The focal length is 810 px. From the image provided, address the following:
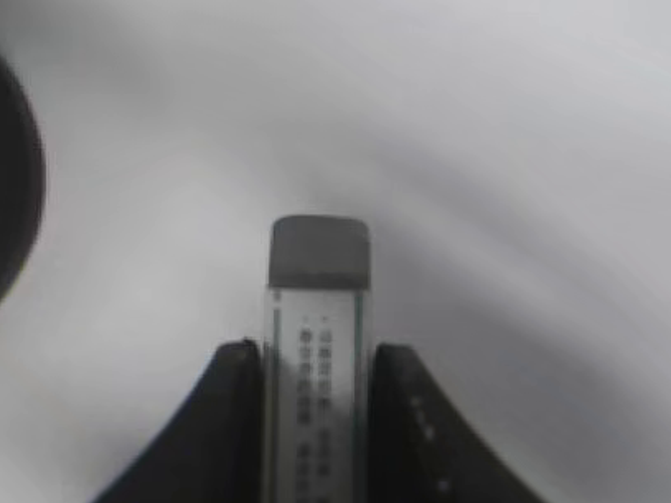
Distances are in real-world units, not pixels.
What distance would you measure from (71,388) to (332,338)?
8.6 cm

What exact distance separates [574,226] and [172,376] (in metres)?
0.088

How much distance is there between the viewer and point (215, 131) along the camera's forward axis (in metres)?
0.169

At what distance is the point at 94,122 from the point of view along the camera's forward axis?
169 millimetres

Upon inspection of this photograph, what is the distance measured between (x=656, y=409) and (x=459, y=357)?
0.130ft

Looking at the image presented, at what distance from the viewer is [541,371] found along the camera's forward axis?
0.169m

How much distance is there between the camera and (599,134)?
0.168 meters

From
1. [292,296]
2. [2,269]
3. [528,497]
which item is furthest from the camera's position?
[2,269]

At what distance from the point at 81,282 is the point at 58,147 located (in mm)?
29

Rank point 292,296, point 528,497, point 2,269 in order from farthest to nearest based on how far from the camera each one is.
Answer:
point 2,269, point 292,296, point 528,497

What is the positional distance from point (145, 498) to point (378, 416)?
3.6 centimetres

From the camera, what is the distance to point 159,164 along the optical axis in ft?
0.554

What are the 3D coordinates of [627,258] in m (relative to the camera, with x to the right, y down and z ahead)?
(0.059, 0.001, 0.168)

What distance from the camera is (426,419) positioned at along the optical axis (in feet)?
0.315

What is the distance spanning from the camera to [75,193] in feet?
0.554

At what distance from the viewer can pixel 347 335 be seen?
105mm

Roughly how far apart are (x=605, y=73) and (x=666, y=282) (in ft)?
0.145

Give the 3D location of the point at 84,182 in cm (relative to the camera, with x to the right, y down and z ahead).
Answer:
(-5.3, -1.5, 16.9)

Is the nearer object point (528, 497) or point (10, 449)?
point (528, 497)

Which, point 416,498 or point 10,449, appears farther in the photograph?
point 10,449

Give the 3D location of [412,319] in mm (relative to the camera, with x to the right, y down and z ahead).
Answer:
(16, 14, 169)

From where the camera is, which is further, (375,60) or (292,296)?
(375,60)

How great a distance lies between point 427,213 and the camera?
0.553ft
